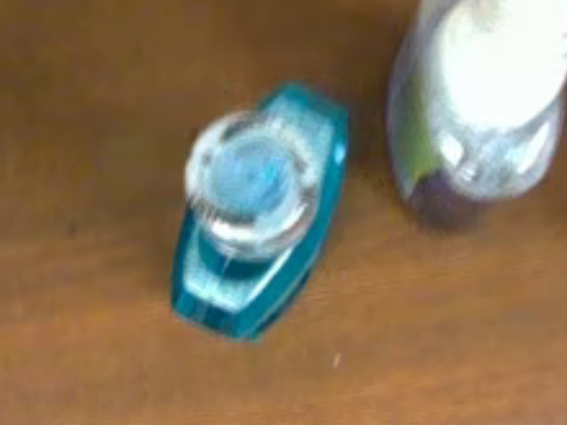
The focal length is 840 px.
Point (179, 94) — depth?
1. 38.0 cm
2. 54.6 cm
3. 78.4 cm
Answer:
1
Depth to point (143, 330), please.
1. 5.0 cm
2. 36.5 cm
3. 9.7 cm
4. 18.9 cm
Answer:
2
How far off is point (233, 333) from whoever took this picture?
1. 24.3 cm
2. 34.1 cm
Answer:
1
Quick one: depth of point (166, 423)?
1. 19.0 cm
2. 67.8 cm
3. 35.9 cm
4. 127.9 cm
Answer:
3
Camera-to-point (532, 418) range?
1. 71.5 cm
2. 35.7 cm
3. 8.9 cm
4. 17.8 cm
Answer:
2
Estimate the camera's range to point (552, 364).
1. 85.3 cm
2. 55.4 cm
3. 23.4 cm
4. 36.0 cm
Answer:
4
What is the true 3D distance from point (166, 423) to point (552, 364)?
1. 16.5 cm
2. 6.7 cm
3. 10.5 cm
4. 4.3 cm
Answer:
1
